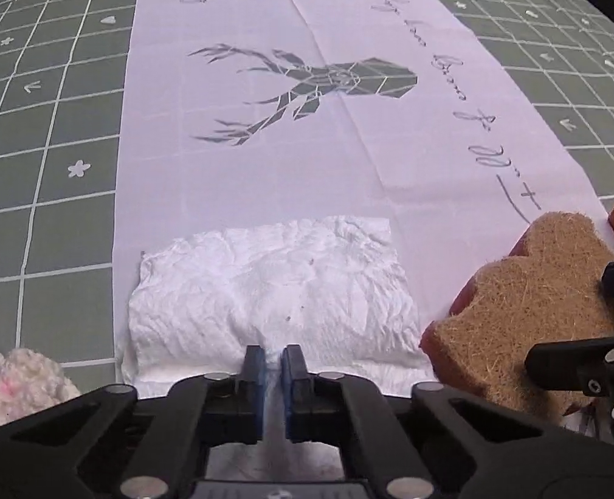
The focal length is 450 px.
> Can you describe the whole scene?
A grey-green covering with white grid lines and small symbols lies under a pale strip that has a geometric antlered head and cursive writing on it. A wrinkled white tissue-like piece rests on the strip, with a tan and red lobed object to its right and a fuzzy pale pink and white item at the left edge. Black gripper parts fill the bottom of the view.
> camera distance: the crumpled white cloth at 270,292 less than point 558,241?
yes
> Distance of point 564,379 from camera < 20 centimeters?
yes
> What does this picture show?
A black gripper is in front of a wrinkled white tissue-like piece, which lies on a pale strip printed with an antlered animal's head.
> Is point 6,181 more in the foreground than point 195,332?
no
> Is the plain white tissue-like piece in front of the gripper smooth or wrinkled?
Wrinkled
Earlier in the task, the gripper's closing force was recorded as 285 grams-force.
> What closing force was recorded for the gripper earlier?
The recorded closing force was 285 grams-force.
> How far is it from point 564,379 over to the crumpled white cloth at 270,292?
Somewhere around 11.4 centimeters.
